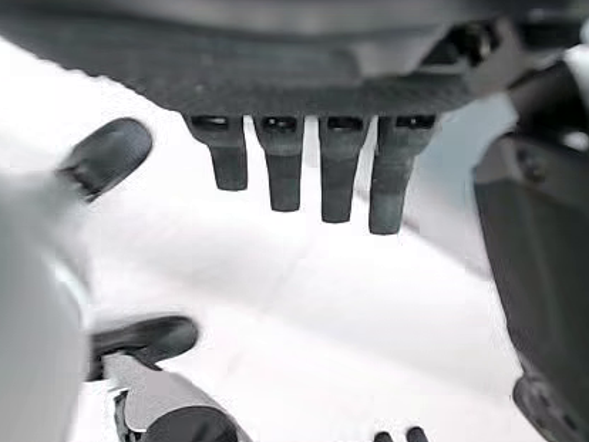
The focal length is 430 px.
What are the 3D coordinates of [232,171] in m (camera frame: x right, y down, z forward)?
(-0.021, -0.017, 0.149)

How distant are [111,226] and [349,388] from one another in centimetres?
49.9

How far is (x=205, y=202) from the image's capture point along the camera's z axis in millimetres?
610

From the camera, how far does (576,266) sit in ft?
0.202

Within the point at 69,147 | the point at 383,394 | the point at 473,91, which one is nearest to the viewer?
the point at 473,91

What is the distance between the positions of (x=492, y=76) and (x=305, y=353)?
703 millimetres

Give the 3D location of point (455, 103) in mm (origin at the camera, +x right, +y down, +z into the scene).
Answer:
(26, -19, 71)

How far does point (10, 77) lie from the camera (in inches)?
20.36

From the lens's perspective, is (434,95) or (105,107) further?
(105,107)

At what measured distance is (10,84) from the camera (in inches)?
20.41

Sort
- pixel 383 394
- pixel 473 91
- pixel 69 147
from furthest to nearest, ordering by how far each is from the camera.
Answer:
pixel 383 394 > pixel 69 147 > pixel 473 91

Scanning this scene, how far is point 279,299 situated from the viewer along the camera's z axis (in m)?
0.678

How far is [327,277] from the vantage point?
27.61 inches

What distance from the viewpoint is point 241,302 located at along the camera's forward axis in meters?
0.657

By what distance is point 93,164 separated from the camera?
530 millimetres

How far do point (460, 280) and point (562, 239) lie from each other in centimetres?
82.0

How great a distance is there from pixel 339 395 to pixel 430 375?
21.5 centimetres

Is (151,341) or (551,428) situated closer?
(551,428)

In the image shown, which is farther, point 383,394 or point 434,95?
point 383,394

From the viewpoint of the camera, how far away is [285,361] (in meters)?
0.711

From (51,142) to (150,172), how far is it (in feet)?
0.376

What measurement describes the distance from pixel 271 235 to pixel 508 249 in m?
0.583

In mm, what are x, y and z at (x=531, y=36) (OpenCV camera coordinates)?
(29, -22, 54)
